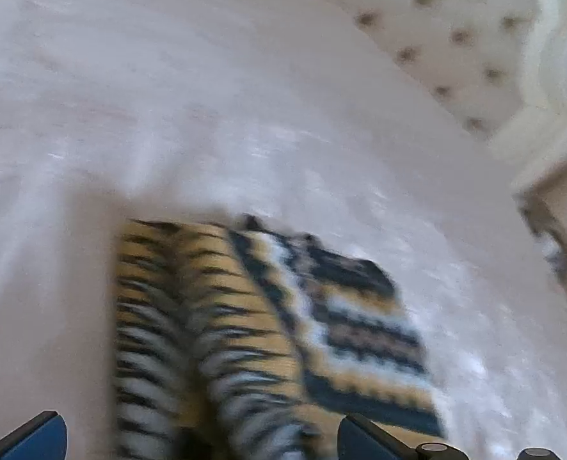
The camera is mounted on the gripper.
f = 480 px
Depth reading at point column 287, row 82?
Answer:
0.605 m
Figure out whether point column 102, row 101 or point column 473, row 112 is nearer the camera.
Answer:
point column 102, row 101
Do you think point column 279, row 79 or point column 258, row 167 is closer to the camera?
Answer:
point column 258, row 167
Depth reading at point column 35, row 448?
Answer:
0.098 m
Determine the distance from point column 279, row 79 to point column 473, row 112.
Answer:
0.937 m
